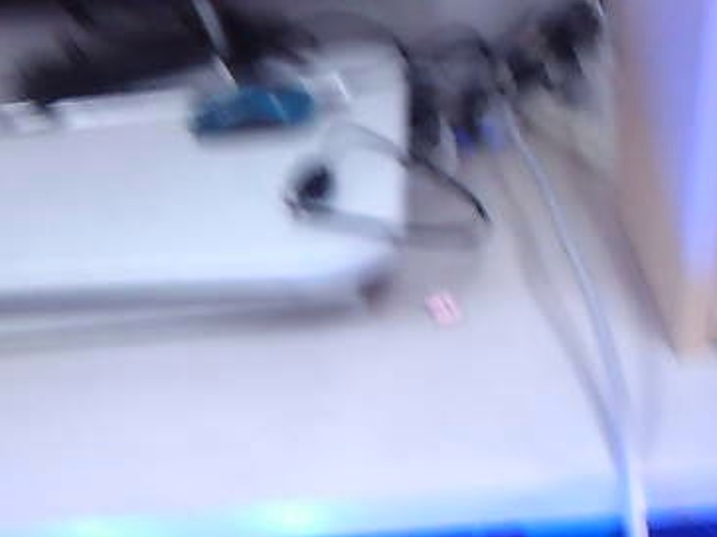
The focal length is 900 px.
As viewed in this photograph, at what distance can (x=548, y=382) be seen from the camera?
44.5cm

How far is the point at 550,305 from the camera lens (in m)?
0.513

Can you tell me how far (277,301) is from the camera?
0.517 metres

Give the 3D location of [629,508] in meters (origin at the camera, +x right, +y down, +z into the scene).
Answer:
(0.116, 0.103, 0.375)

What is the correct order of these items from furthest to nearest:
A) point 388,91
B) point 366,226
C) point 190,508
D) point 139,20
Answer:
point 139,20 > point 388,91 > point 366,226 > point 190,508

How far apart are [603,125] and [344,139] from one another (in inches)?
7.65

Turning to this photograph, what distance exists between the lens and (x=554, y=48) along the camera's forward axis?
0.787 m

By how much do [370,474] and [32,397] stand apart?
0.664ft

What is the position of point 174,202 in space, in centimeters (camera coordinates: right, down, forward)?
(-11.4, -4.1, 57.0)

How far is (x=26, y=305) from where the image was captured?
49.5 cm

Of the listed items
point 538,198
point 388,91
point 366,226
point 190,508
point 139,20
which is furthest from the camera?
point 139,20

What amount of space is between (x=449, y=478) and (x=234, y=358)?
16.0cm

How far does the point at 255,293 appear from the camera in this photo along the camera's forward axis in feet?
1.662

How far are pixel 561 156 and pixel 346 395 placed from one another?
33.3 centimetres

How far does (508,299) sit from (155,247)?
8.03 inches

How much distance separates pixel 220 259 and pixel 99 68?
0.419 metres

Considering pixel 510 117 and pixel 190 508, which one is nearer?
pixel 190 508

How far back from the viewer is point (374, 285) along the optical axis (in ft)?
1.834

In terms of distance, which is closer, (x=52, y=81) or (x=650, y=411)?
(x=650, y=411)

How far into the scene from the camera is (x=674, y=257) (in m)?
0.454

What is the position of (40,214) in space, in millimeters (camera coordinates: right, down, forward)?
(-199, -33, 576)

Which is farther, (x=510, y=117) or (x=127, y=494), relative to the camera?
(x=510, y=117)

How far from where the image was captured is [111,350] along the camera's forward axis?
0.522m
